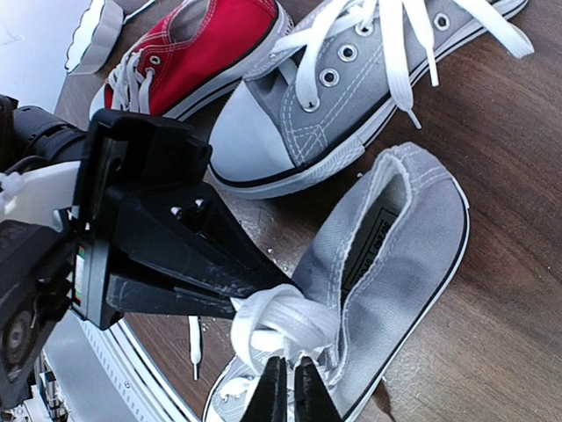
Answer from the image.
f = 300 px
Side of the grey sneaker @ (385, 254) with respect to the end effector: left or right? right
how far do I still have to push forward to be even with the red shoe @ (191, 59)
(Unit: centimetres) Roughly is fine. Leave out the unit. 16
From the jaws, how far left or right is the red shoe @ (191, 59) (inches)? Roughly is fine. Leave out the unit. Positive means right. -3
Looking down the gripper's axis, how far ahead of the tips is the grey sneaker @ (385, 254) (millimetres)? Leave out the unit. 39
